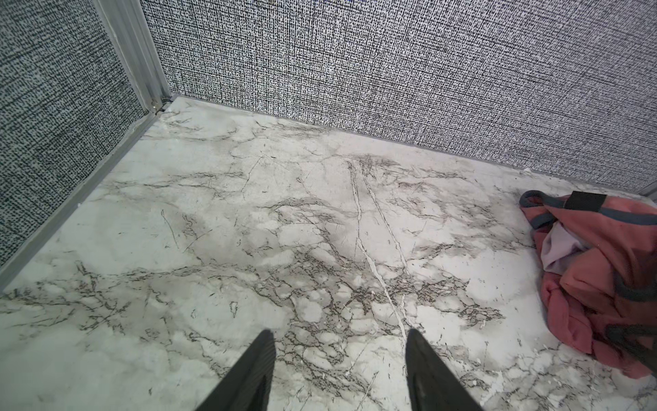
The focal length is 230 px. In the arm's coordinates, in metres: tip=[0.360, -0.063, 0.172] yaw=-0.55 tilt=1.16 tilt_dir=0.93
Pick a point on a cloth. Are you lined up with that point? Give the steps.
Cloth: pixel (603, 306)
Going straight down, the gripper lands at: (300, 383)
Error right in the image ≈ 0.397 m
Error up in the image ≈ 0.080 m
Image right, in the arm's axes = (cos(yaw), sin(yaw)) = (cos(-0.55), sin(-0.55)) = (0.853, -0.523)
Image up, in the arm's axes = (-sin(yaw), cos(yaw)) = (0.523, 0.853)
Move = error right × image right + error up × image up = 0.397 × (0.853, -0.523) + 0.080 × (0.523, 0.853) = (0.380, -0.139) m
Target = tip + move = (0.360, -0.063) + (0.380, -0.139) = (0.740, -0.202) m
Length of the move = √(0.380² + (-0.139)²) = 0.405 m
Lined up (within 0.02 m)? 0.405 ≥ 0.02, so no
